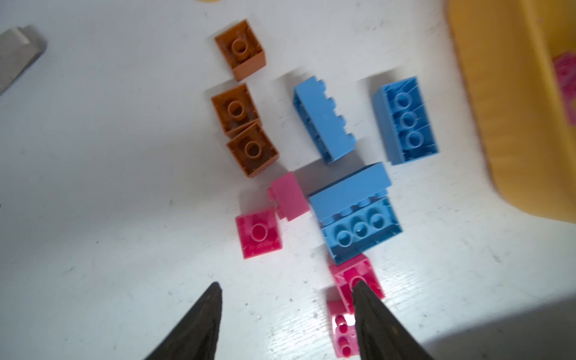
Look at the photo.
Operator: In this shot, which object is farther from the gripper's fingertips, the pink lego at (285, 191) or the brown-orange lego at (243, 51)?
a: the brown-orange lego
b: the pink lego
Robot: a
Operator: Can you tell me whether moving the gripper 43 mm forward would bring its fingertips beyond the pink square studded plastic brick at (256, 225)?
a: Yes
b: No
Robot: b
Operator: right or left: the pink square studded plastic brick at (256, 225) position relative to gripper in the photo?
a: left
b: right
Robot: a
